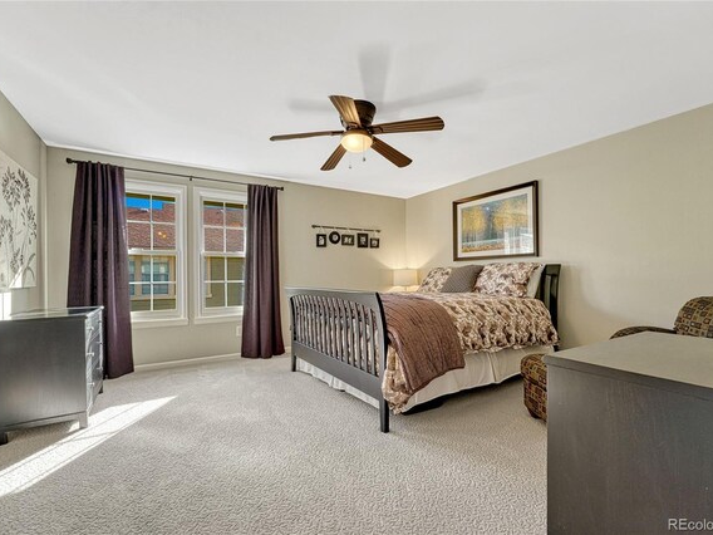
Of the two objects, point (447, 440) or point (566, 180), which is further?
point (566, 180)

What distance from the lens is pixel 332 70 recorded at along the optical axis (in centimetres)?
218

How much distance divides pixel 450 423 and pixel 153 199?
12.6ft

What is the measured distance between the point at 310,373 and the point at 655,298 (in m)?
3.17

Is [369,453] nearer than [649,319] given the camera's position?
Yes

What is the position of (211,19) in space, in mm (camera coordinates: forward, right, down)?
(1751, -738, -1260)

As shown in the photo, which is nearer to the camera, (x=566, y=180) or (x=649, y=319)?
(x=649, y=319)

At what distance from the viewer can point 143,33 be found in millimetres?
1828

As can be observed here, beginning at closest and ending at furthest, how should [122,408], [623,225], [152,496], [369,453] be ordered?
1. [152,496]
2. [369,453]
3. [122,408]
4. [623,225]

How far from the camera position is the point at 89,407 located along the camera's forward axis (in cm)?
237

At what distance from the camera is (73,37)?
72.3 inches

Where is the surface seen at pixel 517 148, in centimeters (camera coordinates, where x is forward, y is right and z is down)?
(362, 165, -122)

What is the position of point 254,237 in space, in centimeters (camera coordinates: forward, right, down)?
(425, -126, -36)

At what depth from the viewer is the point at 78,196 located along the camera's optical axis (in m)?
3.35

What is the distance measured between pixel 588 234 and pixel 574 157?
31.5 inches

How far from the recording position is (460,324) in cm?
277

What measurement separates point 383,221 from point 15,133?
4.23 m

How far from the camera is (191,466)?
1.88 metres

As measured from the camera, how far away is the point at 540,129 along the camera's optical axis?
10.4ft

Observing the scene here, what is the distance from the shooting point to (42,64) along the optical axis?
208cm

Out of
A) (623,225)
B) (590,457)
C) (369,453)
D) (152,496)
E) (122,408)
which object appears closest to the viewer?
(590,457)

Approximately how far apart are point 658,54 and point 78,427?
437 cm

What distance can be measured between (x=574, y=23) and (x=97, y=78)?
9.32ft
